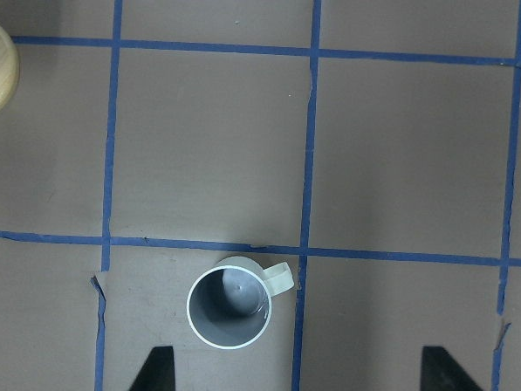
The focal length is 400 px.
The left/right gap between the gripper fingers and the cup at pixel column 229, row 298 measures 5 centimetres left.
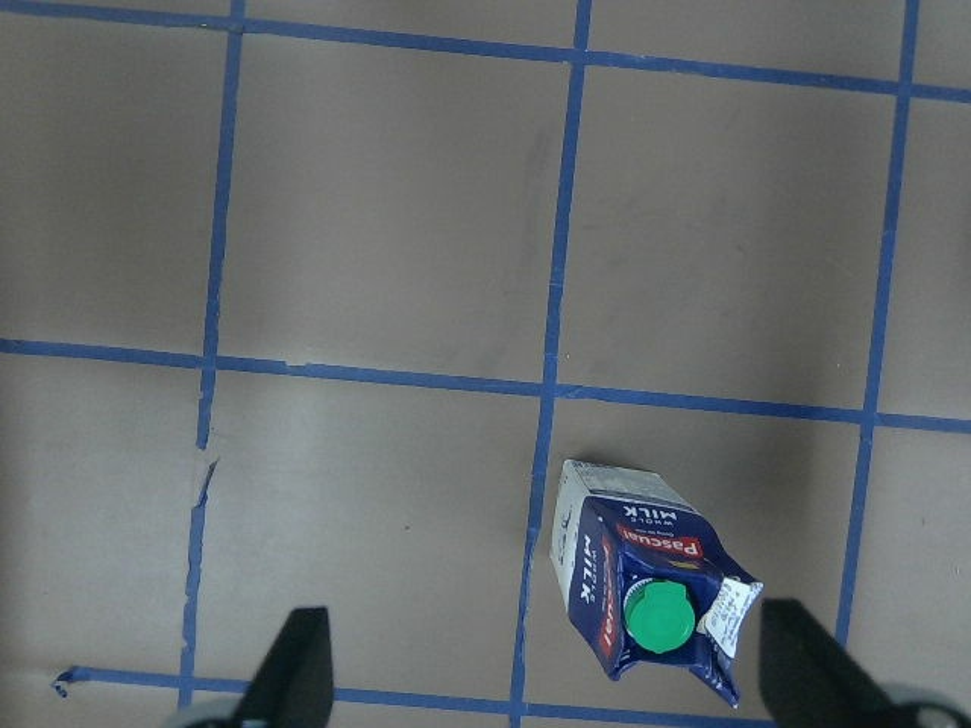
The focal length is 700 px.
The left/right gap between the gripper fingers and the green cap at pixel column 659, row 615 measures 7 centimetres right.
